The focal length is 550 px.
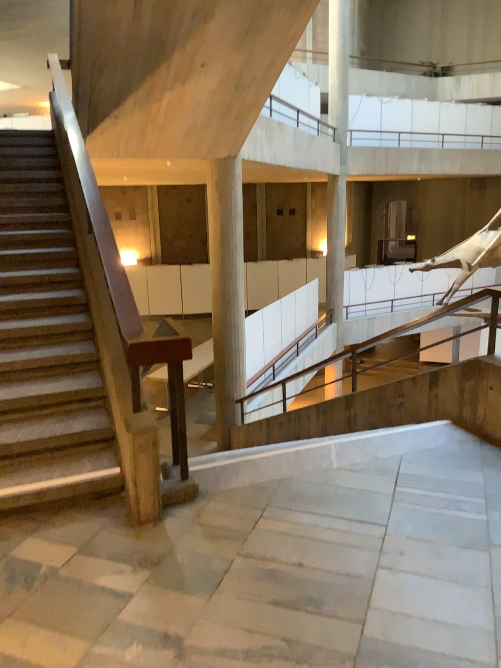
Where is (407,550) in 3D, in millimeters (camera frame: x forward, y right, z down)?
(2467, 701, 995)

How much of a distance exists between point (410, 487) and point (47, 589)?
1.86 metres

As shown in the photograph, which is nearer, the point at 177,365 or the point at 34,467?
the point at 177,365

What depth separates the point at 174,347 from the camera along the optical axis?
267 cm

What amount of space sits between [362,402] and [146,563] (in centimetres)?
286

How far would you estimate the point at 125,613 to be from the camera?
7.09ft

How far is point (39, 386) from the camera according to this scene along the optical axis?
3615 mm

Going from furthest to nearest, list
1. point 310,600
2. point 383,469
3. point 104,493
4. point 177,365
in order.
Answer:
point 383,469 → point 104,493 → point 177,365 → point 310,600

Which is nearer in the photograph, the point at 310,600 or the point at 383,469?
the point at 310,600

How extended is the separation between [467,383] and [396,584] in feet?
6.10

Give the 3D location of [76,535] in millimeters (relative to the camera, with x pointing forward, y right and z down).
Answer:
(2689, -842, 1009)

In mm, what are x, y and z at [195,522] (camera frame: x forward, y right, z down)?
(2760, -267, 971)

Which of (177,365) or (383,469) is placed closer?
(177,365)

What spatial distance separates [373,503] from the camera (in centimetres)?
287

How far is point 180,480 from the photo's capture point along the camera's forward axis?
296cm

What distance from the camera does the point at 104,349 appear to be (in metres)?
3.28

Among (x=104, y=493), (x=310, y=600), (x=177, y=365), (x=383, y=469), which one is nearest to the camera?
(x=310, y=600)

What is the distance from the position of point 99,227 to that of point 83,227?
0.10 meters

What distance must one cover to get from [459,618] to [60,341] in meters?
2.92

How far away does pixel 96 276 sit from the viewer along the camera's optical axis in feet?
11.2

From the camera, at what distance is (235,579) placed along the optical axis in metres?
2.33

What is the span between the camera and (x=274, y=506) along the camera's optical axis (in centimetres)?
289

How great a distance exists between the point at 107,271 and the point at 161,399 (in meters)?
0.89
